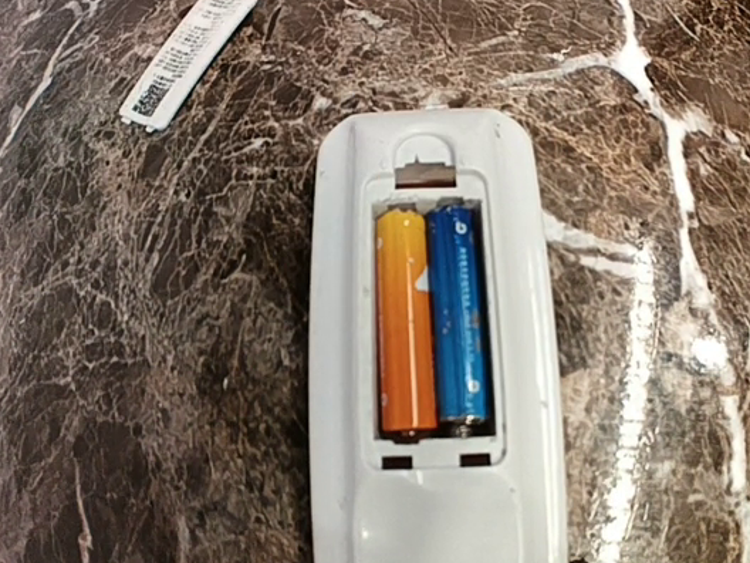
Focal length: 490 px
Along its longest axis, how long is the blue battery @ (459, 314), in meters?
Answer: Roughly 0.044 m
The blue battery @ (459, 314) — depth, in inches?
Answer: Roughly 3.5 in
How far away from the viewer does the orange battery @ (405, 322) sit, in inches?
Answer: Roughly 3.5 in
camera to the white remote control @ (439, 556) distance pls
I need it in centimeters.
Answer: Roughly 7.8 cm
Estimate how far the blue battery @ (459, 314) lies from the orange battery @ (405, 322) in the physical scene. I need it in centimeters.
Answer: Roughly 1.0 cm
